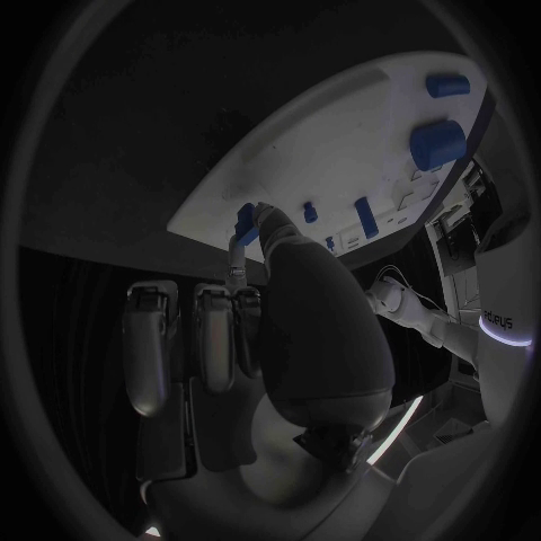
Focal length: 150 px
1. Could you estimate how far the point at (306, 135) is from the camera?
Roughly 81 millimetres.
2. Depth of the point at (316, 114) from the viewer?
Roughly 70 millimetres.
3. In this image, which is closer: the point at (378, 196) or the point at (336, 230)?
The point at (378, 196).
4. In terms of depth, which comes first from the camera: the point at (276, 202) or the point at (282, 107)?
The point at (282, 107).
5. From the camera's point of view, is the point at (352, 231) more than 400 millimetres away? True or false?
False.
